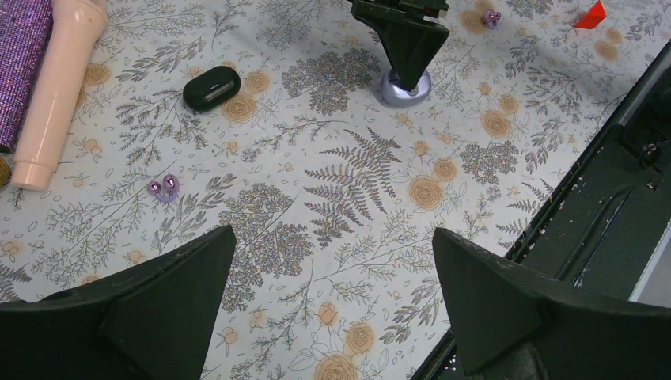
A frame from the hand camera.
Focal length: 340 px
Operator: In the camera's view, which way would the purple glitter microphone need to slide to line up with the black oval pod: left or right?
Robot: right
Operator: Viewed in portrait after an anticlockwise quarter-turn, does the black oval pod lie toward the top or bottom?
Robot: bottom
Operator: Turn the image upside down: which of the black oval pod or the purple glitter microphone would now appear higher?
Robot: the black oval pod
